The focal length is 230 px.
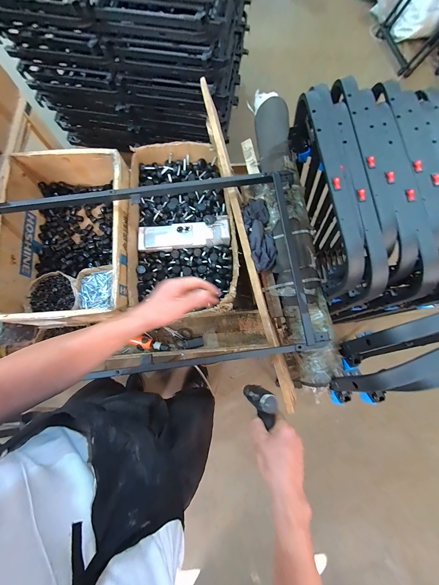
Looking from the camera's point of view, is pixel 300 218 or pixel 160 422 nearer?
pixel 160 422

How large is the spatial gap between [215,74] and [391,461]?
227.4cm

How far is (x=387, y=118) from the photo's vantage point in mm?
508

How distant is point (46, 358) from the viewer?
364mm

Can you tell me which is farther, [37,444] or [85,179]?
[85,179]

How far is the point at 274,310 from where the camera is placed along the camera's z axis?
2.122ft

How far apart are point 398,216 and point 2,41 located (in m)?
1.76

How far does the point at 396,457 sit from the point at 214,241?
5.450 feet

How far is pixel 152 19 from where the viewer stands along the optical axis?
87.2 cm

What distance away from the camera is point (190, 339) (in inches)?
31.53

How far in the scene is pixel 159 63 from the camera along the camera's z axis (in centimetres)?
102.3

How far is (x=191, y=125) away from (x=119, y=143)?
1.826 ft

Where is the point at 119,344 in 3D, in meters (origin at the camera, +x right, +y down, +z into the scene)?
(-0.185, 0.097, 0.423)

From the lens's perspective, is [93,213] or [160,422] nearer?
[160,422]

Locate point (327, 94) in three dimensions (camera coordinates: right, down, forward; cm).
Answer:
(25.1, -46.0, 52.7)

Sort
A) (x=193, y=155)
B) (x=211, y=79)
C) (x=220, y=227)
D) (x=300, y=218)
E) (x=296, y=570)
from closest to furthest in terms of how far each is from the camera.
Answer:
(x=296, y=570) → (x=300, y=218) → (x=220, y=227) → (x=193, y=155) → (x=211, y=79)

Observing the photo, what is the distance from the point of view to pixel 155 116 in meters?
1.22

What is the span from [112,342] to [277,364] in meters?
0.41

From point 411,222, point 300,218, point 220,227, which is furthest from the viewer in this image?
point 220,227

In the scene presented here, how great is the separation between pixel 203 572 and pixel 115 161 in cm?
215.5

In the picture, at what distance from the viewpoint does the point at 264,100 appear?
0.77 meters

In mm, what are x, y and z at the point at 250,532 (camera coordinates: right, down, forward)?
(185, 1420, 1346)

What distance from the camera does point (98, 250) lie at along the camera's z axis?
31.03 inches
